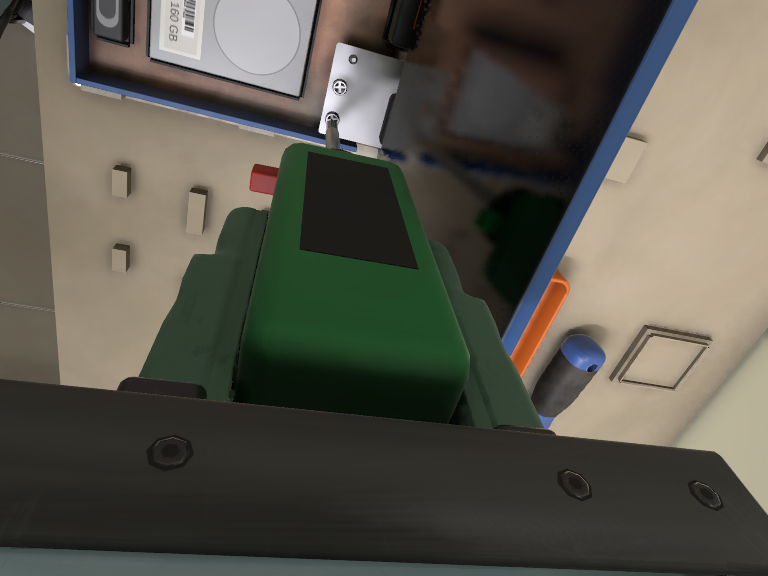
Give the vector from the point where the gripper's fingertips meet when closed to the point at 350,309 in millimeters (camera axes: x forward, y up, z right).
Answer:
(-60, -14, 8)

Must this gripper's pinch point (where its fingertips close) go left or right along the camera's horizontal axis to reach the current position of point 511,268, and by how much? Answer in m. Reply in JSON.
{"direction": "right", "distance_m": 0.052}

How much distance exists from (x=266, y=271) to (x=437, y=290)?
0.035 m

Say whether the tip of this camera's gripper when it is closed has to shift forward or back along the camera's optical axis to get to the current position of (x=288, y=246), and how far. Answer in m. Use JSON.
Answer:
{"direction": "back", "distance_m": 0.046}

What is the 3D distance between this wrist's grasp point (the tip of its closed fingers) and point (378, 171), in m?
0.030

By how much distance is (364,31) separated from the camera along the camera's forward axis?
0.271 metres

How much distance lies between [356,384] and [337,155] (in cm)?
9.7

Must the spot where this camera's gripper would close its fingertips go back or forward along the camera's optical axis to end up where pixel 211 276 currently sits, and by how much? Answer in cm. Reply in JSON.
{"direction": "back", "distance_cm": 4.5}

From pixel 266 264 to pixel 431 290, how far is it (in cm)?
3.4

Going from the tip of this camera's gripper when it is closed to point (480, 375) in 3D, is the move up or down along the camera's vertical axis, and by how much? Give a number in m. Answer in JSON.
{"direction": "down", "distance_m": 0.028}

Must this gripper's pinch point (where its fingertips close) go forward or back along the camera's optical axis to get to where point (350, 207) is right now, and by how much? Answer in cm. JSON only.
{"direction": "back", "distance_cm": 2.2}

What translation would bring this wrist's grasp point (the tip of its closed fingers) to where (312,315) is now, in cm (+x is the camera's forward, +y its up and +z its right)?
(-6.5, -1.5, 0.2)

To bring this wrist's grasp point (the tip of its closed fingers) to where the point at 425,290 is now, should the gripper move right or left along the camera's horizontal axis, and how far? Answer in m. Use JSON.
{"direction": "right", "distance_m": 0.023}

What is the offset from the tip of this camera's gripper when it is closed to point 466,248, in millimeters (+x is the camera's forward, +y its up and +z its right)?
(25, 4, 43)

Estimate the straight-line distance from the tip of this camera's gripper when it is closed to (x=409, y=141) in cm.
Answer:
10.9

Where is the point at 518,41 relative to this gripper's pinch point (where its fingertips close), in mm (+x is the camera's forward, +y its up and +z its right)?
(6, 67, 56)

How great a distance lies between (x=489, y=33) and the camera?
0.579 ft

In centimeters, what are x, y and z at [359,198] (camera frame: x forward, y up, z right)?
(13.6, 2.4, -0.7)

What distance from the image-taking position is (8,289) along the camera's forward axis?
1.255 m

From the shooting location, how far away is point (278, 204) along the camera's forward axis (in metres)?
0.126
